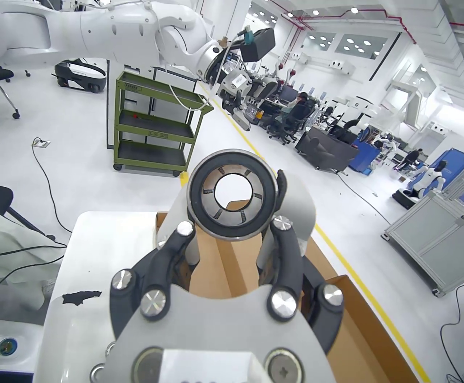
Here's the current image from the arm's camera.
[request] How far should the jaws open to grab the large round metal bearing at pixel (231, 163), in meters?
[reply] The width of the large round metal bearing at pixel (231, 163) is 0.051 meters.
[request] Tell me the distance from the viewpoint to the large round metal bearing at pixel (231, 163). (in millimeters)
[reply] From the lens, the large round metal bearing at pixel (231, 163) is about 99 millimeters away.
